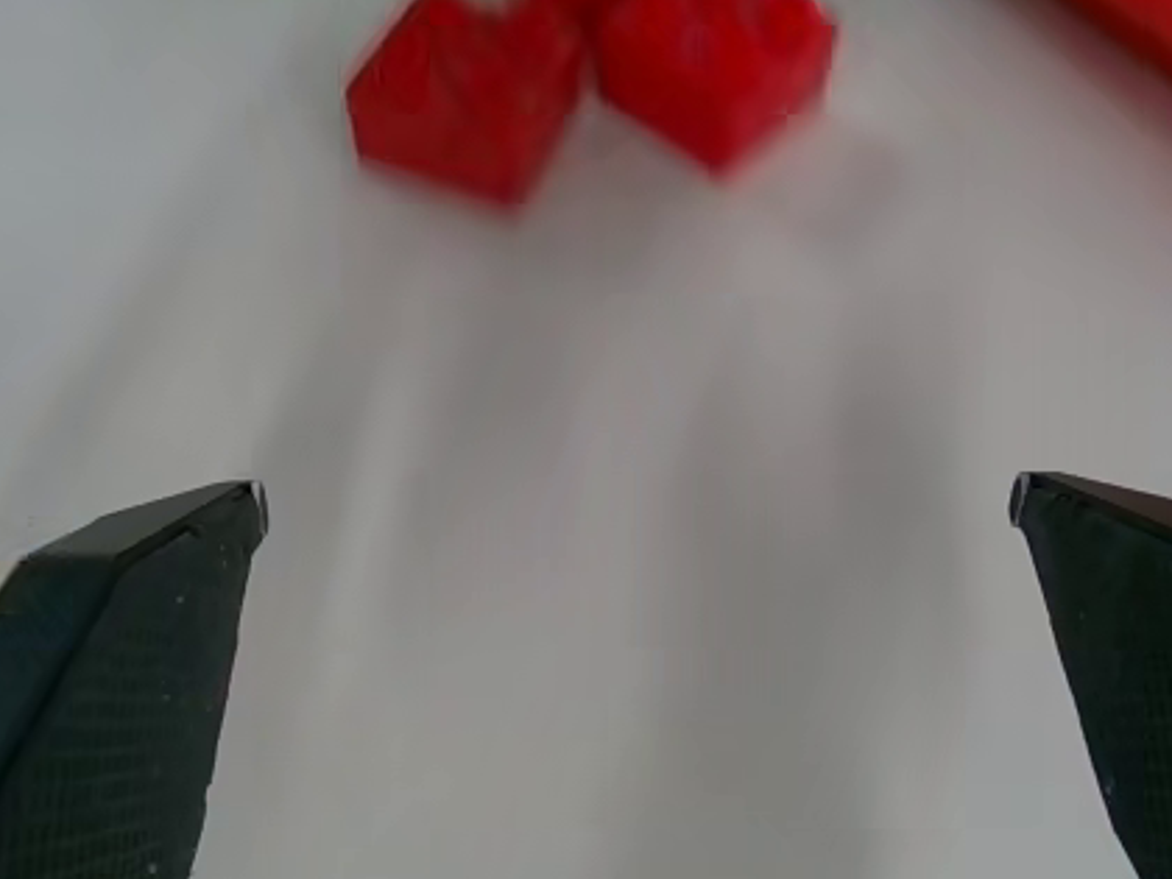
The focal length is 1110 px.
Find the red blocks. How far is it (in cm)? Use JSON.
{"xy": [467, 90], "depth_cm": 18.3}
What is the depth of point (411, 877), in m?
0.133
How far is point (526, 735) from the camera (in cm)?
14.3
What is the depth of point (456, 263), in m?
0.185
